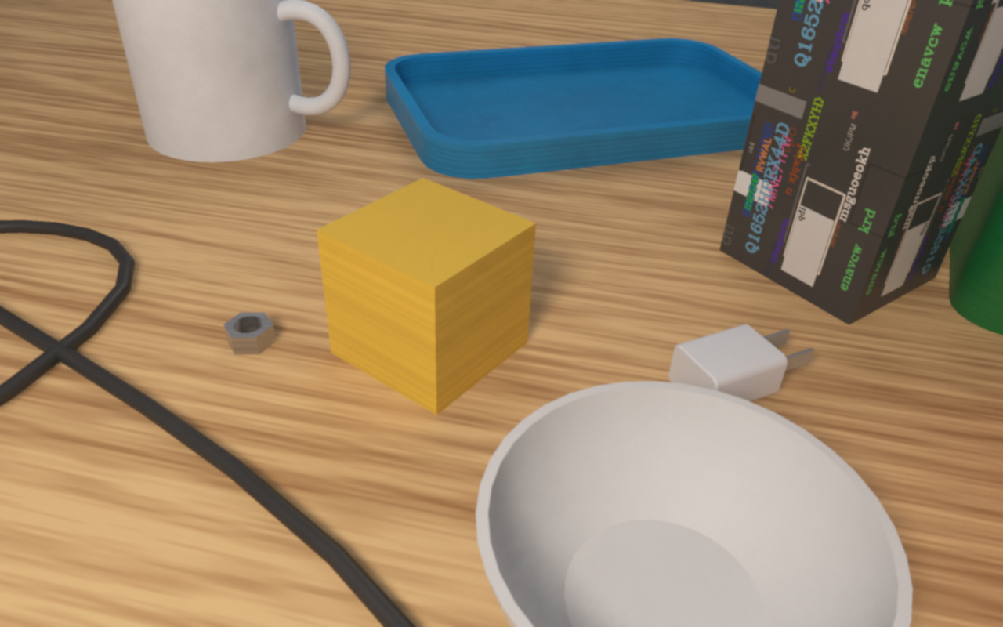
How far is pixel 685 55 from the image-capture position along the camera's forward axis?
1.912ft

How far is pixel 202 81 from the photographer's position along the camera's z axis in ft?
1.304

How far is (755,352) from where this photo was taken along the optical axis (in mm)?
274

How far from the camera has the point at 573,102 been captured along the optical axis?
51.1 centimetres

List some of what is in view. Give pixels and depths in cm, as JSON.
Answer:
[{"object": "tray", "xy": [570, 103], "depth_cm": 50.9}, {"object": "plug", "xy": [736, 362], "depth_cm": 26.9}]

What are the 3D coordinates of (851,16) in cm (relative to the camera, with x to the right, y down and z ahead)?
(12.7, -10.8, 27.8)

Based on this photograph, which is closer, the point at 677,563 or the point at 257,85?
the point at 677,563

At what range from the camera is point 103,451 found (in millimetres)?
248

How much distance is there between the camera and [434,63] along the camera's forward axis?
0.530m

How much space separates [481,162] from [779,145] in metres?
0.159

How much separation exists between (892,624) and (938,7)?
0.199 m

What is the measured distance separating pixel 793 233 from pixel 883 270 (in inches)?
1.51

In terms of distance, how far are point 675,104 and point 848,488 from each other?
0.367 metres

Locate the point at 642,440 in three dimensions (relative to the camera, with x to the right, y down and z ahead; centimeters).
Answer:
(4.3, 3.8, 23.2)

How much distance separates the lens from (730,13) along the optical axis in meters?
0.725

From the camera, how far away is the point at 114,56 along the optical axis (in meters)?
0.560

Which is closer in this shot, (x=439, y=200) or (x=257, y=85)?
(x=439, y=200)

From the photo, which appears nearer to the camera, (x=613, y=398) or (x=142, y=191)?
(x=613, y=398)
